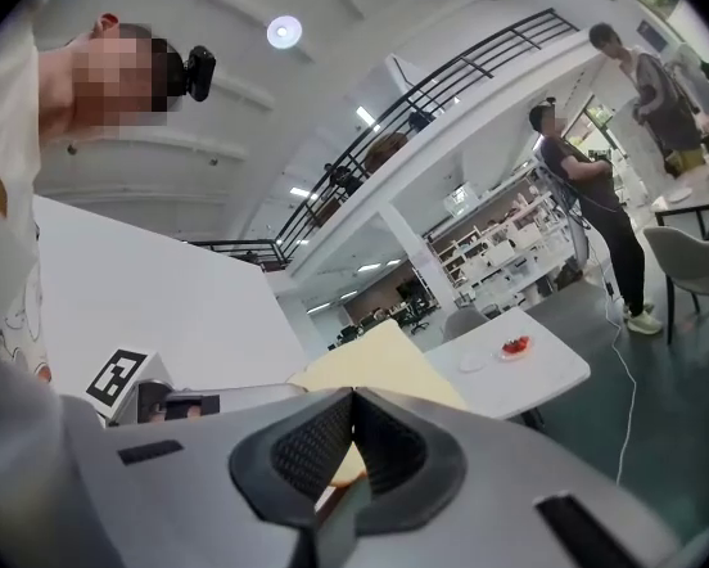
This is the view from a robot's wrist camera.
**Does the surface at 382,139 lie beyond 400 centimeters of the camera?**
No.

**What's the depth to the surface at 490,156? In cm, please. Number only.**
301.6

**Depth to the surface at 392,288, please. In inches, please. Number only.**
243.6

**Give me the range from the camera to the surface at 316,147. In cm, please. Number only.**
468.1

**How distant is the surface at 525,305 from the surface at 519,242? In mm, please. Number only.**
1025

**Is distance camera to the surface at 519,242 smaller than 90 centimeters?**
No.

